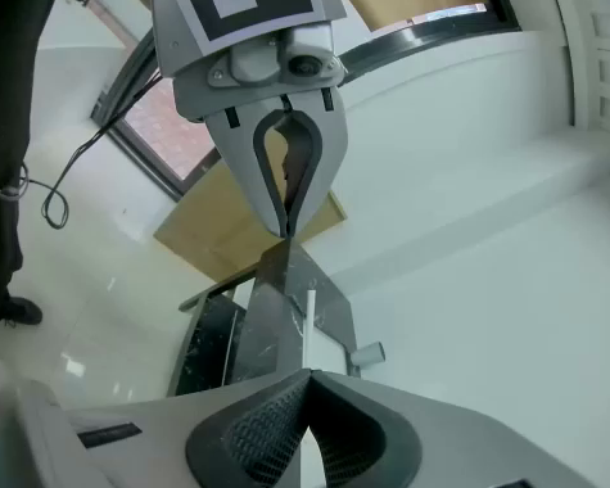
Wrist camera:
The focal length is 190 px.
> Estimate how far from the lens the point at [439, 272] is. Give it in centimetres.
Around 88.3 cm.
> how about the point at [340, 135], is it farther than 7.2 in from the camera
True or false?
False
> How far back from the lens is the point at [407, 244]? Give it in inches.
Close to 35.1 in.
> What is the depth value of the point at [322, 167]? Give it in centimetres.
14.7 cm.
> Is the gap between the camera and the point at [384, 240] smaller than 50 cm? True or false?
False
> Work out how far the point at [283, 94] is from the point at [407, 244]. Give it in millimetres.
The distance is about 935 mm.
